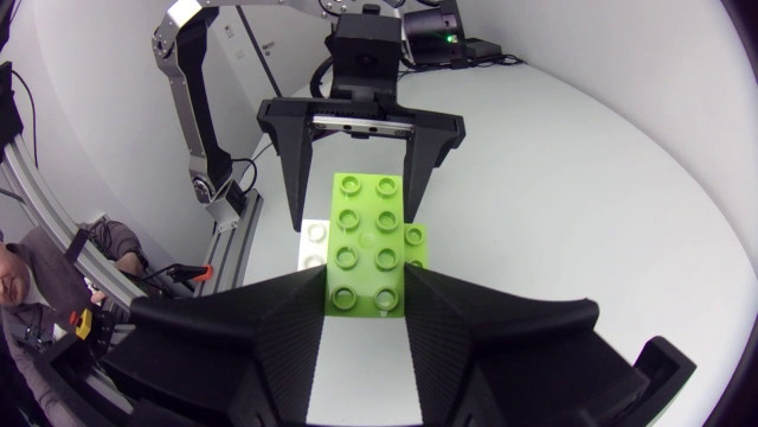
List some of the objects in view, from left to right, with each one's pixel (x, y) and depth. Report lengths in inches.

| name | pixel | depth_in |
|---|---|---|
| white toy brick | [313, 249] | 5.0 |
| black electronic device | [365, 49] | 6.1 |
| black electronic device | [435, 36] | 7.8 |
| black electronic device | [477, 50] | 31.9 |

